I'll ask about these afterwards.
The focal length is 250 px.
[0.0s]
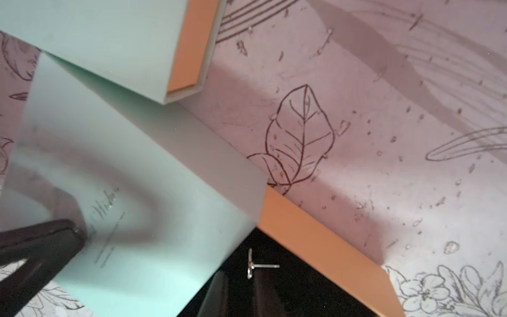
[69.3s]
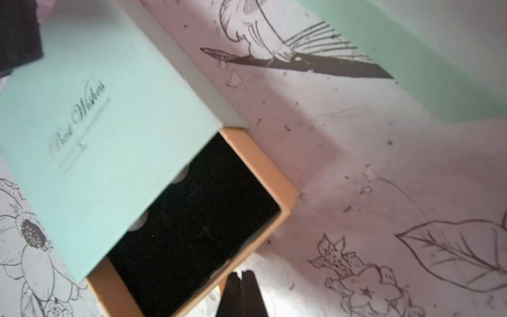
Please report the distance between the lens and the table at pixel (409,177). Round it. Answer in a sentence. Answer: In camera coordinates, the table at pixel (409,177) has a depth of 0.10 m.
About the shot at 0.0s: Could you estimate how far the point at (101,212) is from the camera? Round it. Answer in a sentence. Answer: The camera's distance to the point at (101,212) comes out to 0.10 m.
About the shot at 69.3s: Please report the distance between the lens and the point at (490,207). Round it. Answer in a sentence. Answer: The z-distance from the camera to the point at (490,207) is 0.10 m.
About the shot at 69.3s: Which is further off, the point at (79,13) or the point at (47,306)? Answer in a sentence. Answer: Between the point at (79,13) and the point at (47,306), the one lying at greater depth is the point at (47,306).
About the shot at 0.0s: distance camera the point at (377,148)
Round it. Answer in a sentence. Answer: The picture puts the point at (377,148) at a depth of 0.11 m.
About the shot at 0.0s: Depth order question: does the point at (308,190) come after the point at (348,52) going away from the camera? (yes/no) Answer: Yes
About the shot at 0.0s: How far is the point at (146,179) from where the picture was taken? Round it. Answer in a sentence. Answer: From the lens, the point at (146,179) is about 0.09 m away.
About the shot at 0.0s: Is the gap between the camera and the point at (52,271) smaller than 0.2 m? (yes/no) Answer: Yes
